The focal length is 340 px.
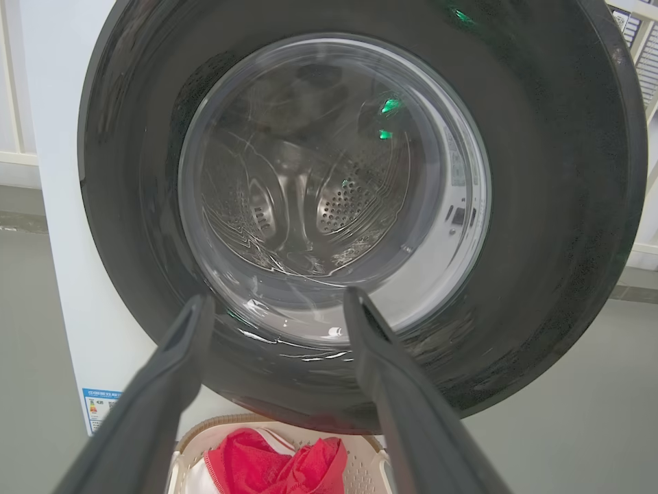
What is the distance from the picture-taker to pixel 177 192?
1.102ft

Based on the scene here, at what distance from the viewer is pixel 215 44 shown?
268mm

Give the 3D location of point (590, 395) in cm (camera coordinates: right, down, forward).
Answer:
(62.5, 35.6, 85.9)

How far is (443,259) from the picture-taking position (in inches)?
17.27

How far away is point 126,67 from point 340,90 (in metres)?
0.20

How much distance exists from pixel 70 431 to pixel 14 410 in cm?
11.0

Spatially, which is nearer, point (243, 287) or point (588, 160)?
point (588, 160)

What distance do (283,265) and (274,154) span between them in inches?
5.57

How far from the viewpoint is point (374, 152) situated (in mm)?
379

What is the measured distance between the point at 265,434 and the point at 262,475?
4.7 cm

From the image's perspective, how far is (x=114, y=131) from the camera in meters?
0.27

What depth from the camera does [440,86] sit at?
0.33m

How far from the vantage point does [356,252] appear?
43.7 centimetres

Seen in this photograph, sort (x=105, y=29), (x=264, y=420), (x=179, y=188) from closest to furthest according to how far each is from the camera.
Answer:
(x=105, y=29) → (x=179, y=188) → (x=264, y=420)

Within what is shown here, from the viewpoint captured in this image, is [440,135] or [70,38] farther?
[440,135]

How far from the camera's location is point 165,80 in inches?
10.59

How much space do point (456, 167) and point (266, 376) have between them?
319mm

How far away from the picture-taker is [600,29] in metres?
0.21

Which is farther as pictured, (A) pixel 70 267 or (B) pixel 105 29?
(A) pixel 70 267

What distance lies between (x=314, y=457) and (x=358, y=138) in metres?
0.35

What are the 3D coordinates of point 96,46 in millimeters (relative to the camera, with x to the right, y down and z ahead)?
(-184, -160, 235)

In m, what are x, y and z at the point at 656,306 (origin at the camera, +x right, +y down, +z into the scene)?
(1.182, 0.214, 1.298)

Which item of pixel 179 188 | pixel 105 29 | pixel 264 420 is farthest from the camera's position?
pixel 264 420
